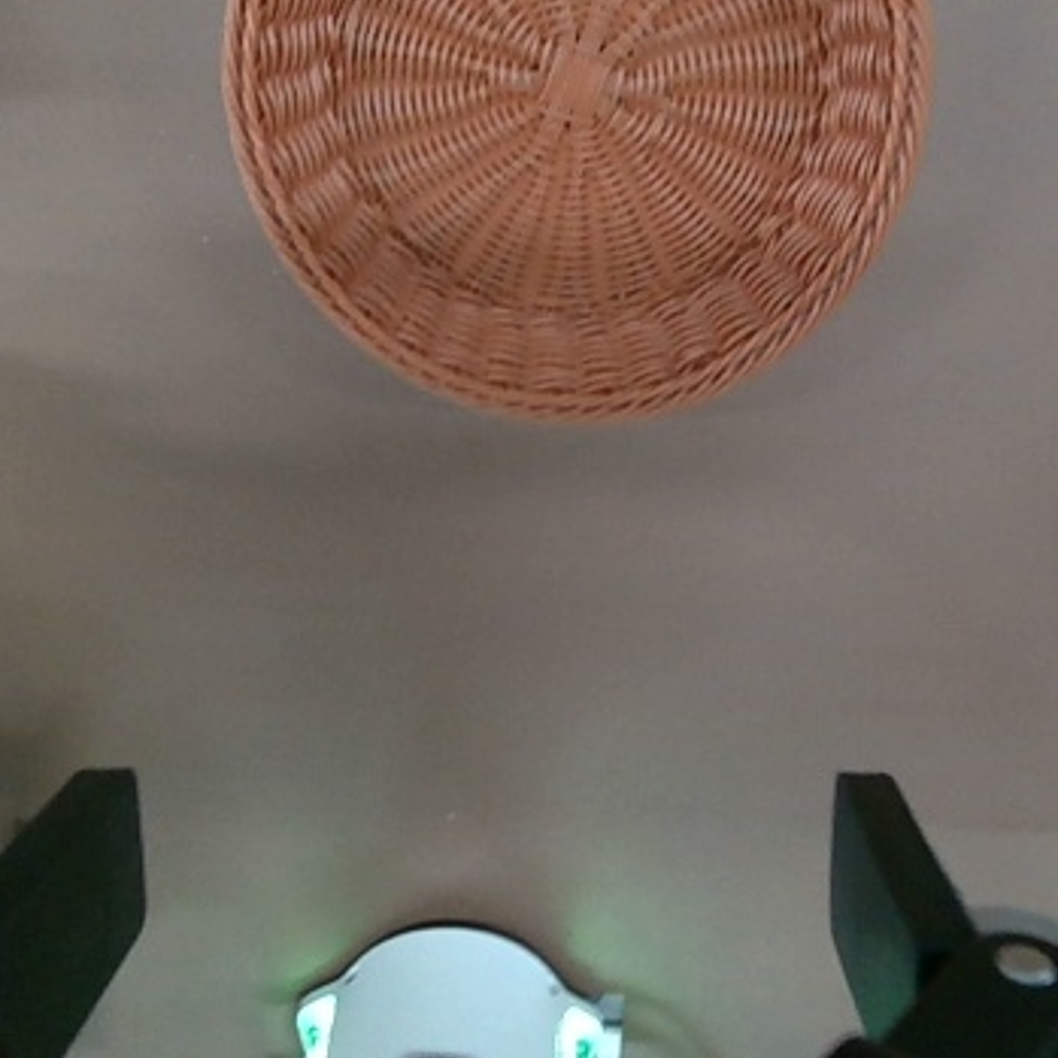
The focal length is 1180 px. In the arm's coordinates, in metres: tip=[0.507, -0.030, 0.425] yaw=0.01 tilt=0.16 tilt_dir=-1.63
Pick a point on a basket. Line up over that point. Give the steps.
Basket: at (580, 40)
Where the gripper would land: (562, 240)
Error right in the picture ≈ 0.009 m
Error up in the picture ≈ 0.090 m
Picture right, in the arm's axes = (cos(yaw), sin(yaw)) = (cos(0.01), sin(0.01)) = (1.000, 0.010)
Picture up, in the arm's axes = (-sin(yaw), cos(yaw)) = (-0.010, 1.000)
Move = error right × picture right + error up × picture up = 0.009 × (1.000, 0.010) + 0.090 × (-0.010, 1.000) = (0.008, 0.090) m
Goal = tip + move = (0.507, -0.030) + (0.008, 0.090) = (0.515, 0.060) m
Distance to move = √(0.008² + 0.090²) = 0.090 m
Lined up before moving (within 0.02 m)? 0.090 ≥ 0.02, so no
